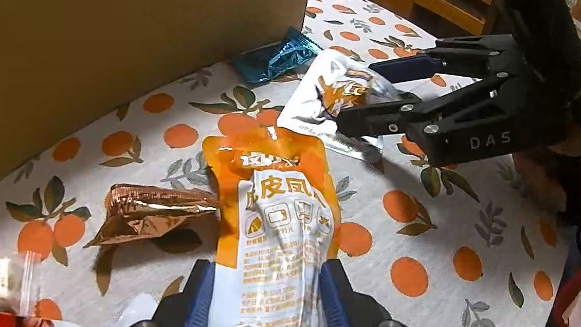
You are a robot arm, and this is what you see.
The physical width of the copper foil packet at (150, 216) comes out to 0.023 metres.
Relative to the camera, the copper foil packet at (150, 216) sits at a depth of 0.124 metres.
